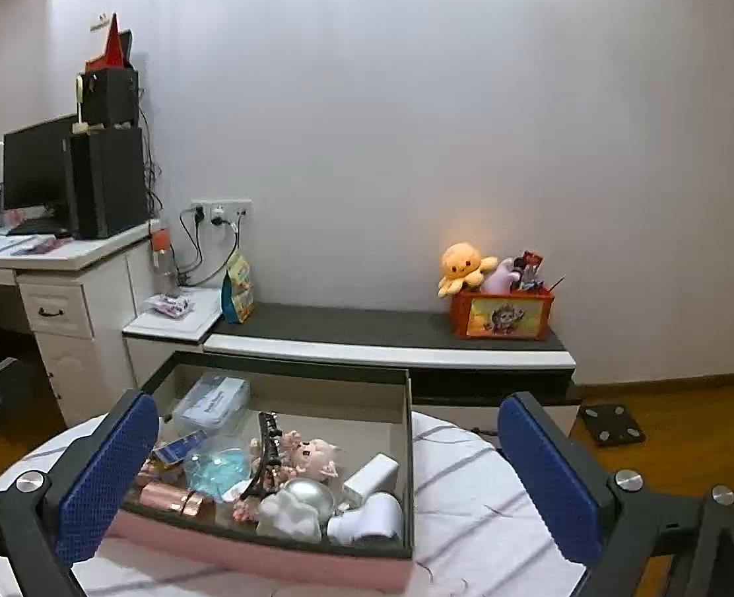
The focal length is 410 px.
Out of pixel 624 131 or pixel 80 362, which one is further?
pixel 624 131

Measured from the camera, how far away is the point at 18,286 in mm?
942

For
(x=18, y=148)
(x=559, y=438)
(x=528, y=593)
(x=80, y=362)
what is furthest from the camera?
(x=18, y=148)

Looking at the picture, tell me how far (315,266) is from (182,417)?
1.10 meters

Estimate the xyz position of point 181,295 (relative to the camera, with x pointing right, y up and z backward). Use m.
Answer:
(-0.678, 0.007, -1.392)

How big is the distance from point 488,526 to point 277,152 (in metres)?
1.29

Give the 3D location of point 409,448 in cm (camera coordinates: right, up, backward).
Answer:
(3.9, -12.9, -33.6)

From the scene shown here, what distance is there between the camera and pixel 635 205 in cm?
130.5

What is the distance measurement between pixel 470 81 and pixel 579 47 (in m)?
0.47

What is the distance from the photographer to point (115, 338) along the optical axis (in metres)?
1.12

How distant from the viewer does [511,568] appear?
10.19 inches

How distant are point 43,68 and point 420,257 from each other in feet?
6.12

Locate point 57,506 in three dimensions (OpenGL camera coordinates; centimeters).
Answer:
(-6.1, -4.4, -5.7)

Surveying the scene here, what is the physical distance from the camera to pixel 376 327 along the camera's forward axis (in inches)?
53.29

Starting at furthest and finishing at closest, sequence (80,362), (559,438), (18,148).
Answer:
(18,148) → (80,362) → (559,438)

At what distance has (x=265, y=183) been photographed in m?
1.35

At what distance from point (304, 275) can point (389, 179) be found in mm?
460

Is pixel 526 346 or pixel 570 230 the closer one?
pixel 526 346

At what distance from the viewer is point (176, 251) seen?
4.726ft

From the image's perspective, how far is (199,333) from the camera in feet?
3.84

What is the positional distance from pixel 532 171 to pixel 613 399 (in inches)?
42.43

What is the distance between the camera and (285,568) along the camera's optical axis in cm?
24.4

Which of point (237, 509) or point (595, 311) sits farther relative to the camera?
point (595, 311)
